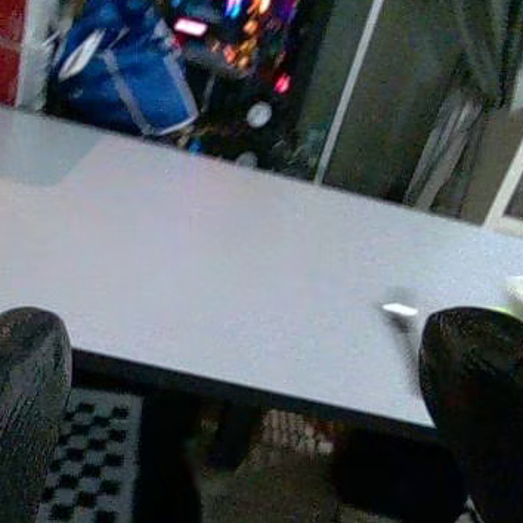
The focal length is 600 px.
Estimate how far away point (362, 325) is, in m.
0.545
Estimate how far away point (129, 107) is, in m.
1.072
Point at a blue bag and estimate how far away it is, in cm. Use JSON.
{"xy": [120, 67], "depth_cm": 105.6}
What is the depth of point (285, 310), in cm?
53.6
